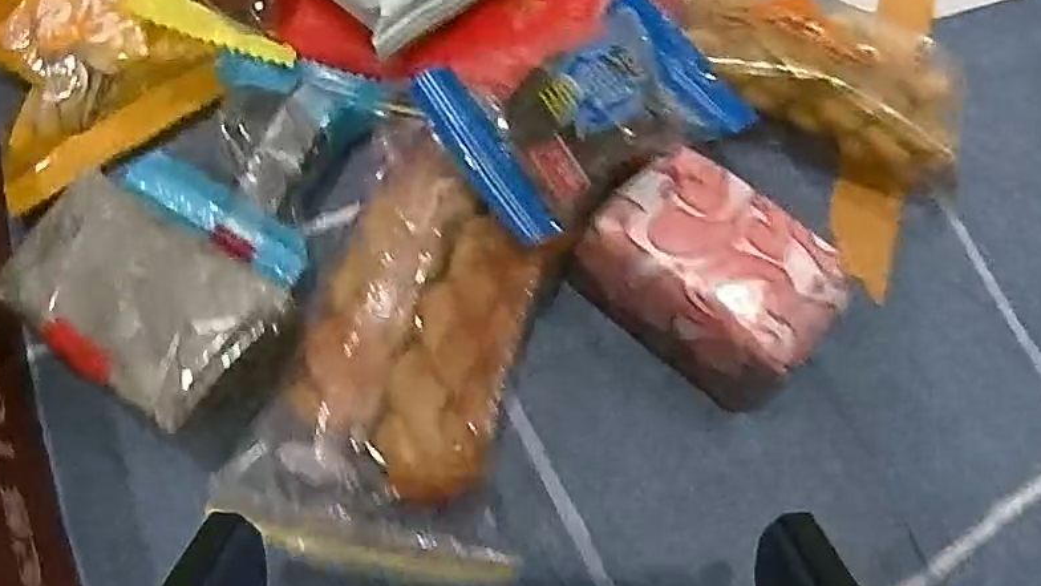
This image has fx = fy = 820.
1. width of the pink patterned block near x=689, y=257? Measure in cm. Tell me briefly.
Probably around 5.0 centimeters.
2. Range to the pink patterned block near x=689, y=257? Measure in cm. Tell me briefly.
15.5 centimeters or so.
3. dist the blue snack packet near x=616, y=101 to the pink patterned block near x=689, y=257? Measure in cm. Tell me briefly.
Somewhere around 3.5 centimeters.
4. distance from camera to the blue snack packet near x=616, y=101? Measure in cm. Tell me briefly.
Roughly 16.1 centimeters.
